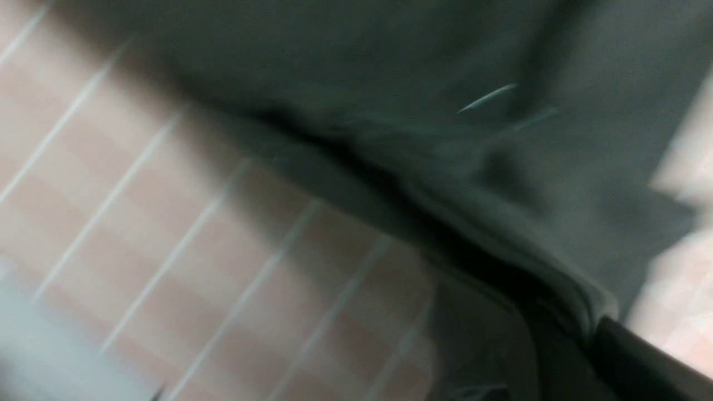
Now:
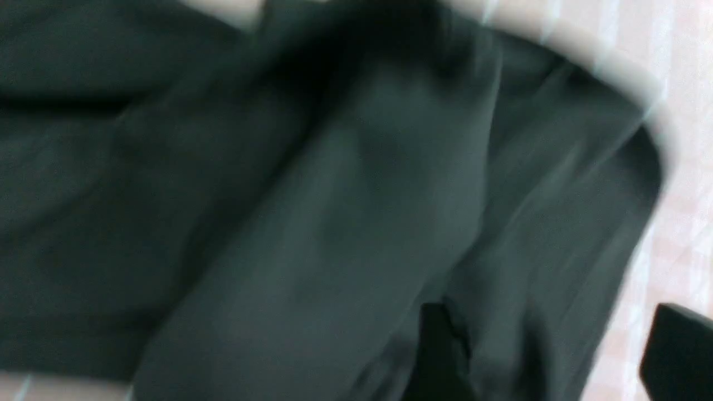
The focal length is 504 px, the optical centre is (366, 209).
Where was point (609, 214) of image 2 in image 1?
out of view
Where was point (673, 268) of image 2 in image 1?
out of view
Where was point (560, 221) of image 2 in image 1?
out of view
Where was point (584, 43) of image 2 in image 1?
out of view
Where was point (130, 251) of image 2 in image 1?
out of view
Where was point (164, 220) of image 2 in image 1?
out of view
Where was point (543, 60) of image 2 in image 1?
out of view
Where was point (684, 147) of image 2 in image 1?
out of view
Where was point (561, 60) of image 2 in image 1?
out of view
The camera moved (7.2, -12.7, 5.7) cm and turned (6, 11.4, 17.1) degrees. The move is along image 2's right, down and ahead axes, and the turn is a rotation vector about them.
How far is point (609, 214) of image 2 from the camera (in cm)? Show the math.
In image 1: out of view, so can't triangulate
Estimated depth ≈ 35.0 cm
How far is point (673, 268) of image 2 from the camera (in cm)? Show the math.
In image 1: out of view, so can't triangulate
Estimated depth ≈ 35.0 cm
